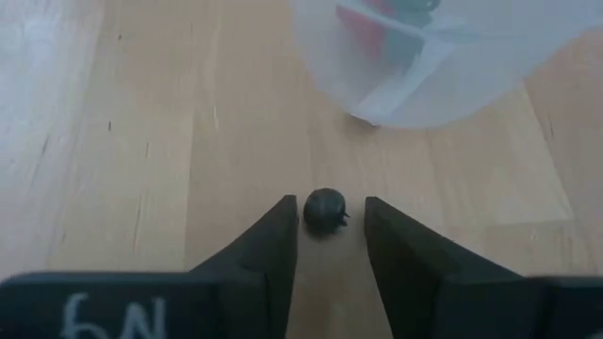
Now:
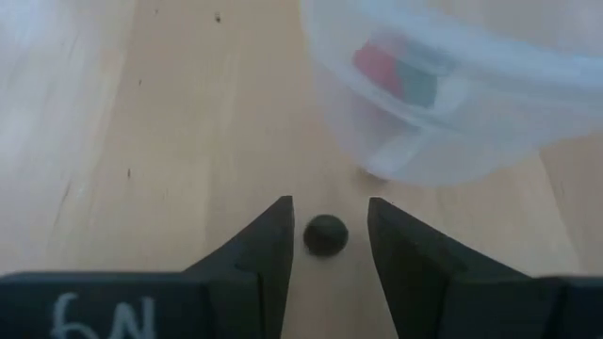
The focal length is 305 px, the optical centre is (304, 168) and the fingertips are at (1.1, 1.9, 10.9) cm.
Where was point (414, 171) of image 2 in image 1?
[404, 112]
